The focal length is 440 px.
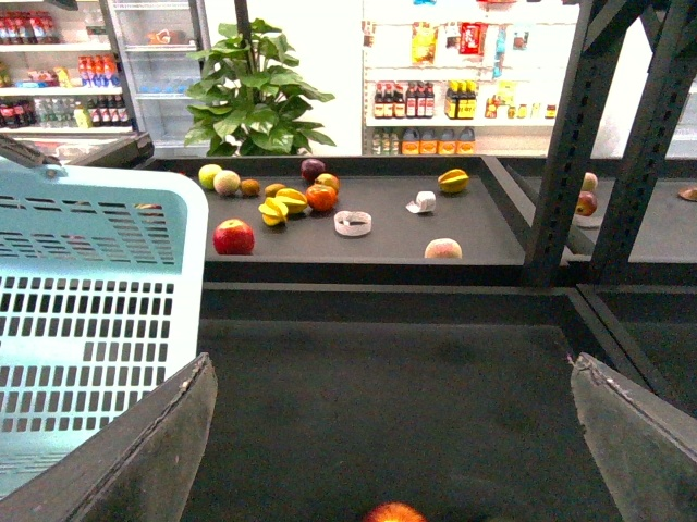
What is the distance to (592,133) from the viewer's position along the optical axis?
2.155ft

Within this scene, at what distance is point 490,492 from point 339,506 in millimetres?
190

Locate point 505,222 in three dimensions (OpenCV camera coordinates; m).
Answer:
(0.415, -0.116, 1.146)

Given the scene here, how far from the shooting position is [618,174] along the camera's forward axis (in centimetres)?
72.7

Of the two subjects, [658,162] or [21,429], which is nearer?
[21,429]

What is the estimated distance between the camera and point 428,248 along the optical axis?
3.194ft

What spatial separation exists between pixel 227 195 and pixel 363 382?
0.90 metres

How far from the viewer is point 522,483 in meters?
0.55

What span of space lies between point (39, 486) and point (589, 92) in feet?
2.44

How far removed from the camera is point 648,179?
0.70m

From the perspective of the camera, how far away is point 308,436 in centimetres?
61.0

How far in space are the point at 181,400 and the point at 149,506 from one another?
18 mm

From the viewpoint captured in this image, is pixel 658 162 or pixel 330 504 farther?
pixel 658 162

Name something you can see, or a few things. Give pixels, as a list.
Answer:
- back shelf [380, 245]
- apple [394, 511]

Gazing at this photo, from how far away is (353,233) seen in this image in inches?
43.81

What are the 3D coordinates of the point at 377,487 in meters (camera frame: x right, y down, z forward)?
(0.036, 0.281, 0.546)

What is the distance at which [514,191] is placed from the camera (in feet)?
3.83

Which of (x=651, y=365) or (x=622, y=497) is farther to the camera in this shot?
(x=651, y=365)
